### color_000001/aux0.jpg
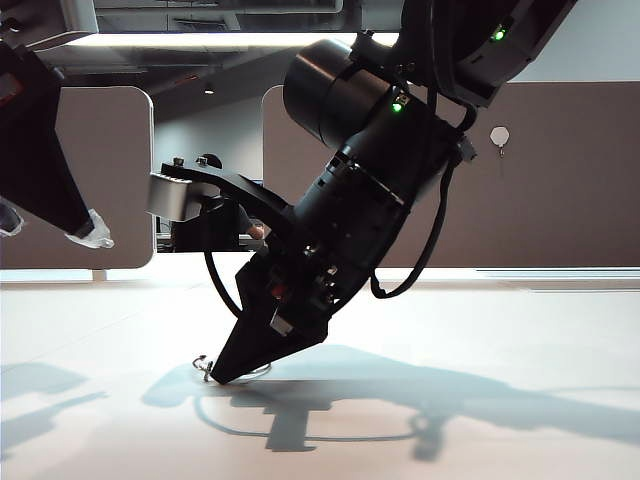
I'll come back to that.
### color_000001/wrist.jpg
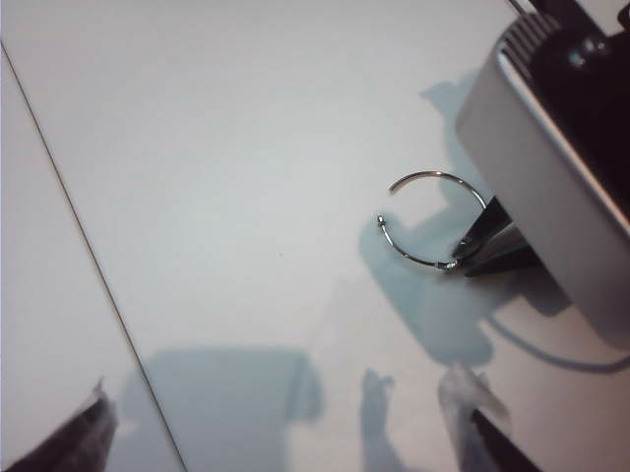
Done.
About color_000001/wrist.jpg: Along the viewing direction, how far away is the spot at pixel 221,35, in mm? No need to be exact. 274 millimeters
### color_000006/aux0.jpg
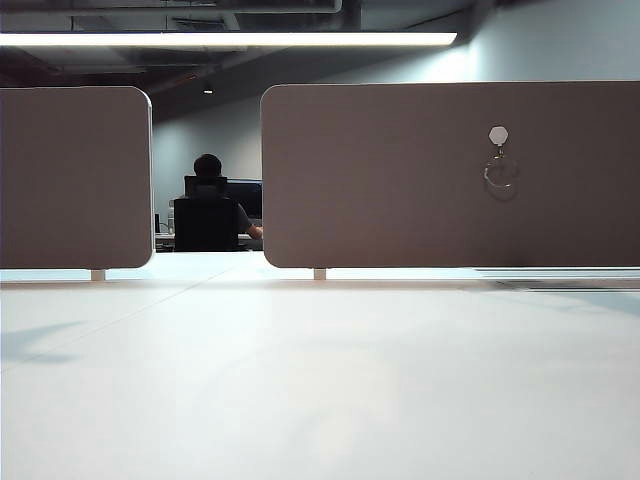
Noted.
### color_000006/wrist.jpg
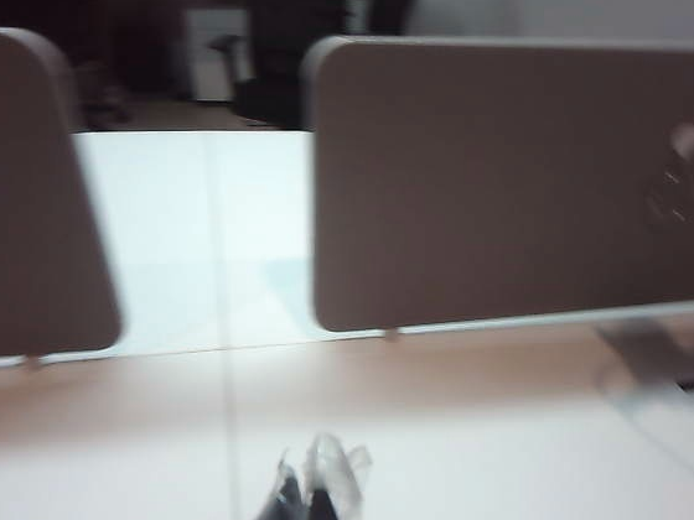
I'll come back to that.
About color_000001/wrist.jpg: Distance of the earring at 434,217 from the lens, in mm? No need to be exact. 226 millimeters
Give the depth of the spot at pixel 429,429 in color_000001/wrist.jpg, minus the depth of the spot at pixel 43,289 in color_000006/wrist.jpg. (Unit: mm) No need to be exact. -349 millimeters
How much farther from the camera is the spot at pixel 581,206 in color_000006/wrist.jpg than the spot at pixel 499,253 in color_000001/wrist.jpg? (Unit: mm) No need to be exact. 432 millimeters
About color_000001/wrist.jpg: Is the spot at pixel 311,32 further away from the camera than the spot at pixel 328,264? yes
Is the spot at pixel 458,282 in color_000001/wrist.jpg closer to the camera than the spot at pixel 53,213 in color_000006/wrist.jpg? yes
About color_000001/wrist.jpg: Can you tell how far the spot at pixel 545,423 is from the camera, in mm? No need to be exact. 191 millimeters
